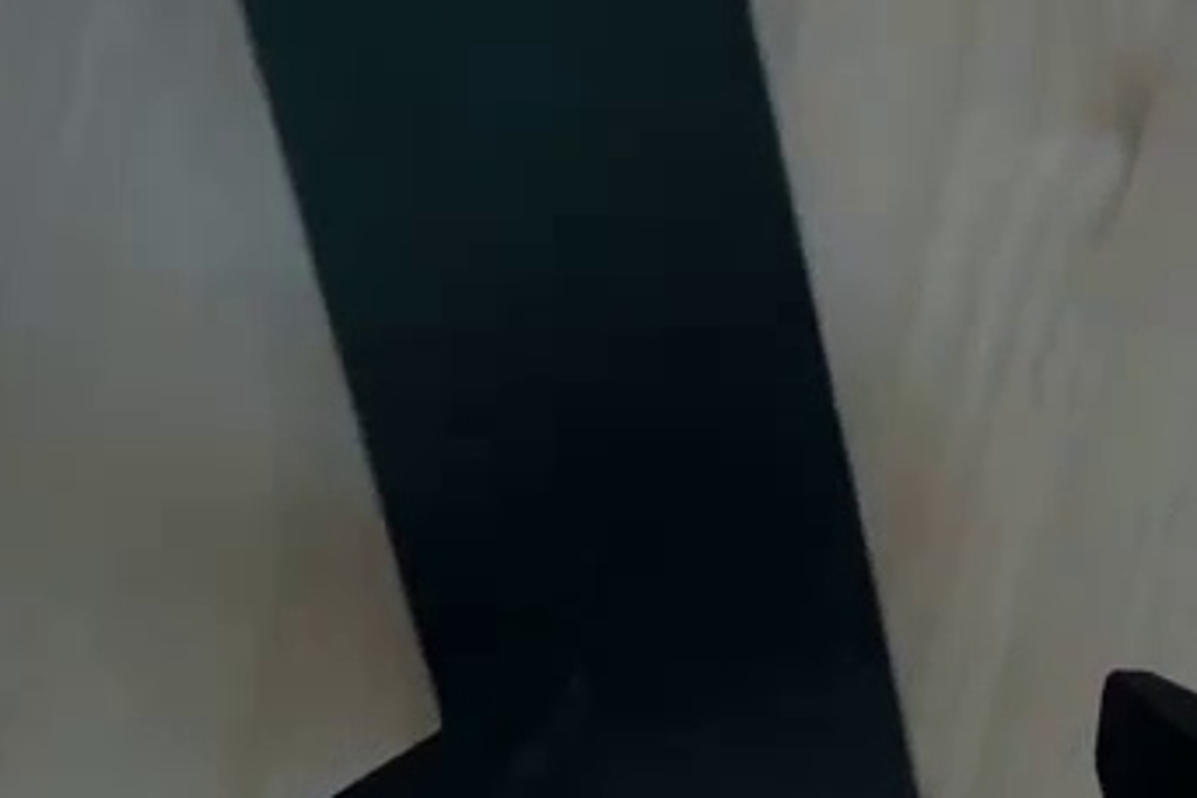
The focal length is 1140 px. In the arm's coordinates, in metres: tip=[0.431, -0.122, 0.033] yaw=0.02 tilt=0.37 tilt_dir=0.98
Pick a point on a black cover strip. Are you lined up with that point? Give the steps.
Black cover strip: at (498, 22)
Where the gripper would land: (763, 651)
Offset right in the image ≈ -0.031 m
Offset up in the image ≈ 0.071 m
Image right, in the arm's axes = (cos(yaw), sin(yaw)) = (cos(0.02), sin(0.02)) = (1.000, 0.020)
Image up, in the arm's axes = (-sin(yaw), cos(yaw)) = (-0.020, 1.000)
Move = offset right × image right + offset up × image up = -0.031 × (1.000, 0.020) + 0.071 × (-0.020, 1.000) = (-0.032, 0.070) m
Goal = tip + move = (0.431, -0.122) + (-0.032, 0.070) = (0.399, -0.052) m
Length of the move = √((-0.032)² + 0.070²) = 0.077 m
Lined up (within 0.02 m)? 0.077 ≥ 0.02, so no
